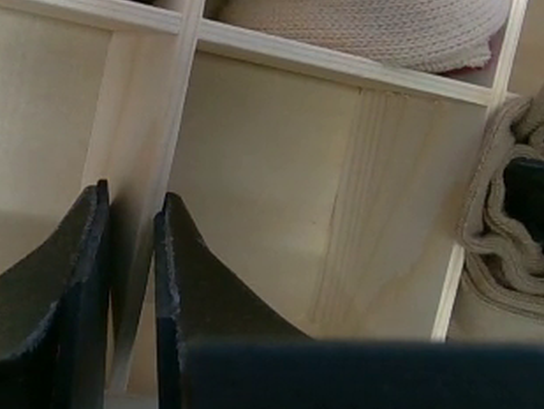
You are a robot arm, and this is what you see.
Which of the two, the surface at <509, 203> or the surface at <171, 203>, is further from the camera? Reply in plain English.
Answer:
Of the surface at <509, 203> and the surface at <171, 203>, the one with the larger depth is the surface at <509, 203>.
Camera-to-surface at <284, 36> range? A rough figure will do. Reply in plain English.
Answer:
Judging by eye, the surface at <284, 36> is 148 mm from the camera.
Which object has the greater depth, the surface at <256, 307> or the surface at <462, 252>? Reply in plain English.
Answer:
Of the pair the surface at <256, 307> and the surface at <462, 252>, the one farther out is the surface at <462, 252>.
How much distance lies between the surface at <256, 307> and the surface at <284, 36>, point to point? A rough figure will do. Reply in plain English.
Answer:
The surface at <284, 36> lies at a distance from the surface at <256, 307> of about 77 mm.
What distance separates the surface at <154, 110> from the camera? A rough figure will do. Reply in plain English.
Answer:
Judging by eye, the surface at <154, 110> is 134 mm from the camera.
